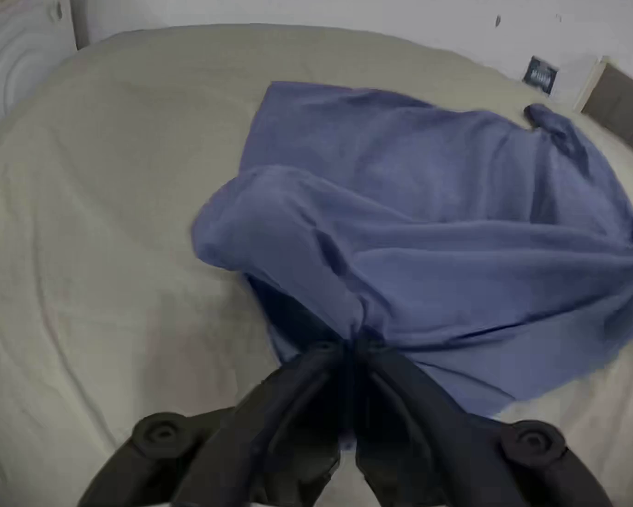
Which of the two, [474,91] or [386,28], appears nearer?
[474,91]

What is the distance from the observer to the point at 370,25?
613 mm

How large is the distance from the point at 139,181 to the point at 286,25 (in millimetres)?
791

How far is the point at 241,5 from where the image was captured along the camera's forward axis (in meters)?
0.570

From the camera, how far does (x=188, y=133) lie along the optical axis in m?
0.201

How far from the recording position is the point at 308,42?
1.398 feet

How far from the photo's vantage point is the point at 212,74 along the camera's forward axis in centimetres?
27.9

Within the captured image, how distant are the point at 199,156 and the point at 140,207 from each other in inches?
2.44

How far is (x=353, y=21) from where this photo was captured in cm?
60.8

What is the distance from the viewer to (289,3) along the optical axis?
570mm

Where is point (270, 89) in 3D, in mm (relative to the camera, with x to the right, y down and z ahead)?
(-54, -169, 238)

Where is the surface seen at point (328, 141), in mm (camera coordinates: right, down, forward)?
(8, -95, 208)

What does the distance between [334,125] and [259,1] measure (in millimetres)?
791

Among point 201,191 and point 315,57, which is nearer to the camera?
point 201,191

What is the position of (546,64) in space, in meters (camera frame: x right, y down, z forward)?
(0.922, -0.757, 0.575)

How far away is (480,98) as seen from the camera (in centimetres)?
35.0

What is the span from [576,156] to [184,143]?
51.8 centimetres

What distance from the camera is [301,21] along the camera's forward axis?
2.025 ft

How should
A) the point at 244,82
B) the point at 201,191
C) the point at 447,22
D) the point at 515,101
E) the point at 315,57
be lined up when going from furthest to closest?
the point at 447,22 > the point at 515,101 > the point at 315,57 > the point at 244,82 > the point at 201,191

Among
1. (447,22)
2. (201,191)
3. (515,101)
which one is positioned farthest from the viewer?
(447,22)

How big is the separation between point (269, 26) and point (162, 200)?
2.463 ft

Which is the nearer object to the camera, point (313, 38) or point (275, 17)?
point (313, 38)

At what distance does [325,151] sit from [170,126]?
152 millimetres
